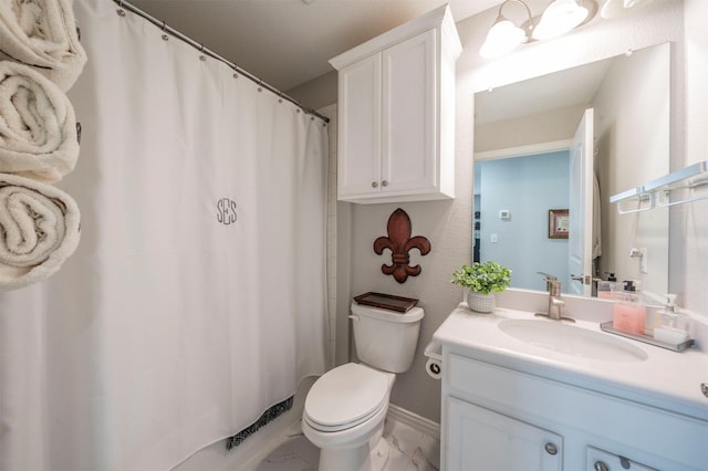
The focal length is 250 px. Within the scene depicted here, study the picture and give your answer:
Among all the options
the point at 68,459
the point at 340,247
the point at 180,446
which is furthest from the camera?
the point at 340,247

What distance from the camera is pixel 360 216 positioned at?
1.71 meters

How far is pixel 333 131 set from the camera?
180cm

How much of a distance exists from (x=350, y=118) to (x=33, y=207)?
124cm

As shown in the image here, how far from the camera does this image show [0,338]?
0.68 metres

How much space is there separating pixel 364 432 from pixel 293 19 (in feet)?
6.72

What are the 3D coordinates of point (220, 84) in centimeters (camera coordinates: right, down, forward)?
(-61, -69, 116)

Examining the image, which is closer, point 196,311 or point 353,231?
point 196,311

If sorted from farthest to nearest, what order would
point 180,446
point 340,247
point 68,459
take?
point 340,247, point 180,446, point 68,459

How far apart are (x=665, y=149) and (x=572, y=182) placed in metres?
0.27

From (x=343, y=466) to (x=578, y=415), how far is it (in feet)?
3.07

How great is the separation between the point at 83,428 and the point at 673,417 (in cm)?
169

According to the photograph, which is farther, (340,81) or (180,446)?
(340,81)

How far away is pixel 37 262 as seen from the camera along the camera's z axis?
15.8 inches

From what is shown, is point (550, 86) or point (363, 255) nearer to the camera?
point (550, 86)

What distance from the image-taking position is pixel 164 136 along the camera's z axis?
3.24 feet

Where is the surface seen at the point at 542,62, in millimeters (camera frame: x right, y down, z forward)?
(870, -799, 1167)

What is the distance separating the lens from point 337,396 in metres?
1.15

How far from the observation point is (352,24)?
4.62 ft

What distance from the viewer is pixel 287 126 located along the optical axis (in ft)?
4.91

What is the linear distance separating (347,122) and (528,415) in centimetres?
144

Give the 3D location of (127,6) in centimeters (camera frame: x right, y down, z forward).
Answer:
(-80, -81, 89)

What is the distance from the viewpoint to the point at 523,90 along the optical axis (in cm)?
122
